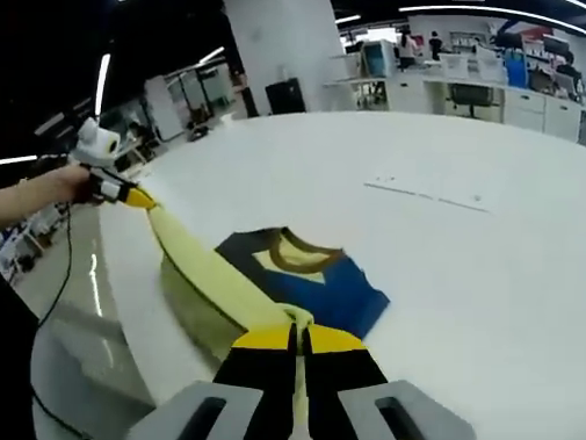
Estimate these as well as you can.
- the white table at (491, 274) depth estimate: 25.5 centimeters
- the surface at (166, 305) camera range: 38.5 centimeters
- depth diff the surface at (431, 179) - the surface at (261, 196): -13.8 centimeters
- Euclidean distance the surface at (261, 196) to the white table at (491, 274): 52.4 centimeters
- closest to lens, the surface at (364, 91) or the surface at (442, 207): The surface at (442, 207)
